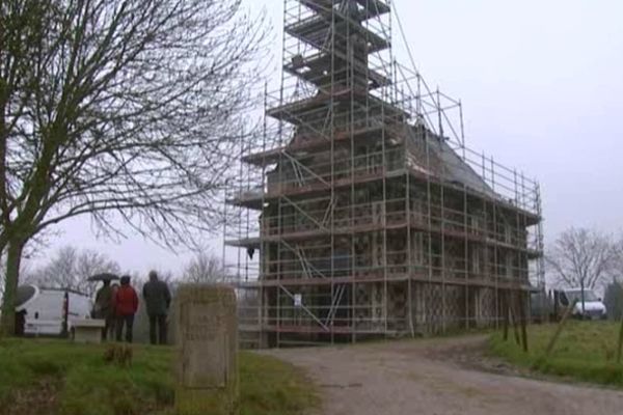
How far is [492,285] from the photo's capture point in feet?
113

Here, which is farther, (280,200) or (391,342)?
(280,200)

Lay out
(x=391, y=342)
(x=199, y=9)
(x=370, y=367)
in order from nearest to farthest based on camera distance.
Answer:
(x=199, y=9) < (x=370, y=367) < (x=391, y=342)

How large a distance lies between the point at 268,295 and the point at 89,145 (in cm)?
2367

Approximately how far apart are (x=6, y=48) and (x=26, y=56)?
0.31 meters

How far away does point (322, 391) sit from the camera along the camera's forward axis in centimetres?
1084

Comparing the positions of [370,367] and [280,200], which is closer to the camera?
[370,367]

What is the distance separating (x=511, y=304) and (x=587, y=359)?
6.97m

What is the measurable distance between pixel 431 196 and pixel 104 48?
884 inches

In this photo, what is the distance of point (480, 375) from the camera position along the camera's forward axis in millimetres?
14086

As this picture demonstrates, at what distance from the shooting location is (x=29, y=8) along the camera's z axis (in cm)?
780

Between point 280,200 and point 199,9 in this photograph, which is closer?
point 199,9

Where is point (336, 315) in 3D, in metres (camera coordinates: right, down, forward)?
(1.07, 4.54, 30.97)

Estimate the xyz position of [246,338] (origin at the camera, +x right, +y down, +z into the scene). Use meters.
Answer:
(-2.99, 6.05, 34.09)

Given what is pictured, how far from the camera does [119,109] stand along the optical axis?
36.9 ft

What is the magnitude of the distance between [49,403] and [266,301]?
2522 centimetres

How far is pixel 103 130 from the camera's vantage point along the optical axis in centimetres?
1081

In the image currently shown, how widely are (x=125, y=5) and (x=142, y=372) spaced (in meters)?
5.44

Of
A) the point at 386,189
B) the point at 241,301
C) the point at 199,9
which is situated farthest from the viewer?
the point at 241,301

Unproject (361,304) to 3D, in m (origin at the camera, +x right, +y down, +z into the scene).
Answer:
(2.07, 4.00, 30.44)

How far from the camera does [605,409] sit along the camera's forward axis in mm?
9891

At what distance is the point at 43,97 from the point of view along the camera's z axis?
9.22 m

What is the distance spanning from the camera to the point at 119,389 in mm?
8664
